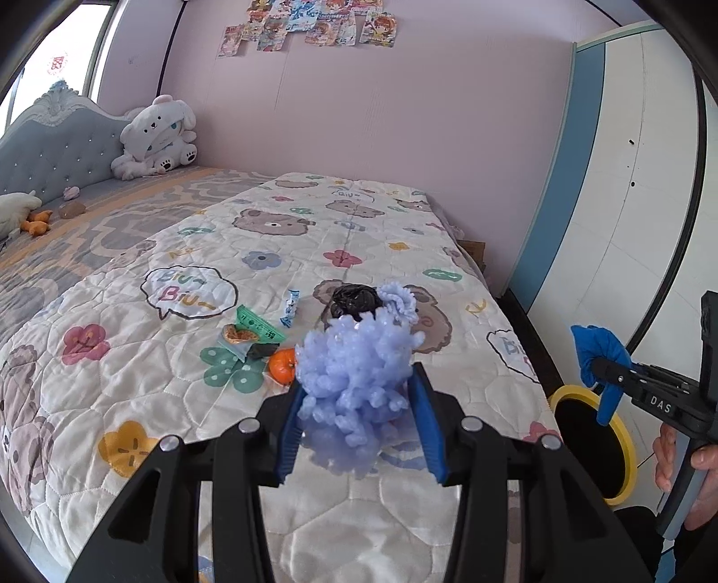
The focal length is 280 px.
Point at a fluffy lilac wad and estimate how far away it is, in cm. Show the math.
Pixel: (352, 367)
Edge pixels: (298, 379), (407, 399)
Size in the image = √((407 - 298)² + (399 - 379)²) = 111 px
Physical size ≈ 4.3 cm
Distance = focal length × physical size / size in the image = 280 × 4.3 / 111 = 10.8 cm
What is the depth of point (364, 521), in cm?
16.7
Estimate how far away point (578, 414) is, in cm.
41.0
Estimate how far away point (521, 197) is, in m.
1.464
